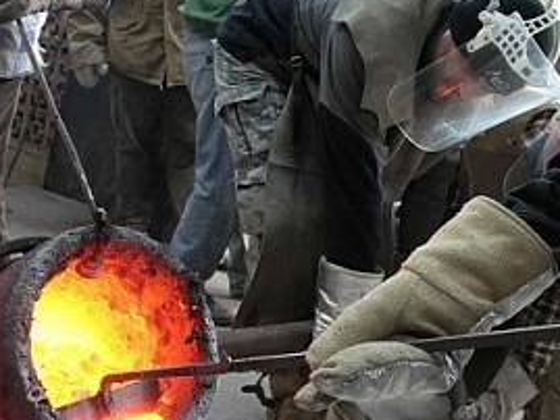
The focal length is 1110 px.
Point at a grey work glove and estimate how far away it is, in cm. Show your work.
Location: (429, 308)
Edges: (298, 406), (531, 229)
Size in the image = √((531 − 298)² + (406 − 229)²) = 293 px
Real size ≈ 31.4 cm
Distance = focal length × real size ÷ size in the image = 1110 × 31.4 ÷ 293 = 119.0 cm
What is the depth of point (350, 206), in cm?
222.1
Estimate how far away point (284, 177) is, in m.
2.231
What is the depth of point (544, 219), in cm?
121.4
